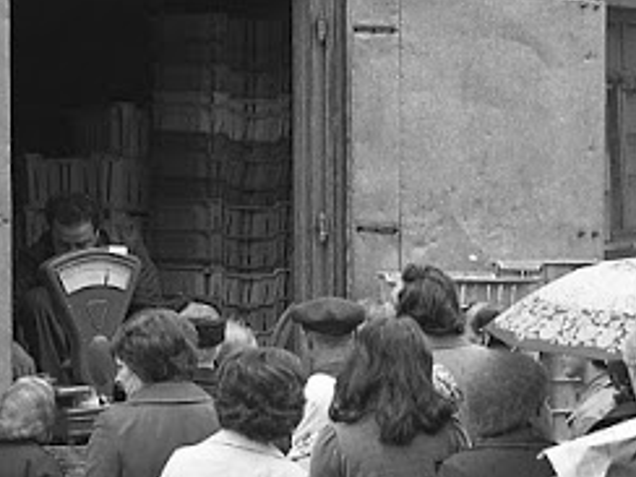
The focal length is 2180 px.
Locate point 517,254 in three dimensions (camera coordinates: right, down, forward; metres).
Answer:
(0.90, 0.07, 9.79)

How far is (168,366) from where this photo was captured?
24.5ft

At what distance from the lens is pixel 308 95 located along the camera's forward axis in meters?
9.50

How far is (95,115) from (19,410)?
455 centimetres

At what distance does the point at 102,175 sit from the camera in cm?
1174

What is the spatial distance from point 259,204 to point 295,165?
172 cm

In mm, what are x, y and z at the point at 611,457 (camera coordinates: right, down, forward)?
(784, 585, 5781)

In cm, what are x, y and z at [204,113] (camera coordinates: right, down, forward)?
(-59, -65, 1145)

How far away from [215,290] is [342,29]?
238cm

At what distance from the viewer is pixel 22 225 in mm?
11590

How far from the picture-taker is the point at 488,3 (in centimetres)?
970

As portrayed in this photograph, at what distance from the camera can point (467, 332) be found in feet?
26.2

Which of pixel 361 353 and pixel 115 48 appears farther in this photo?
pixel 115 48

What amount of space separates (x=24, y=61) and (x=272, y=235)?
1956mm

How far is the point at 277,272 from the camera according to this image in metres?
11.1

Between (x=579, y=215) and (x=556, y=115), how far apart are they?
487 mm

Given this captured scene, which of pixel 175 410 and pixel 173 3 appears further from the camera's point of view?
pixel 173 3

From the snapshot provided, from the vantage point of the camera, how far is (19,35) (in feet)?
39.4

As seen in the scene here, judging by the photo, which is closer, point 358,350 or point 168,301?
point 358,350

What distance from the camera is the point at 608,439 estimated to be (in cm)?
588

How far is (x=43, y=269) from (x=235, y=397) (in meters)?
3.40
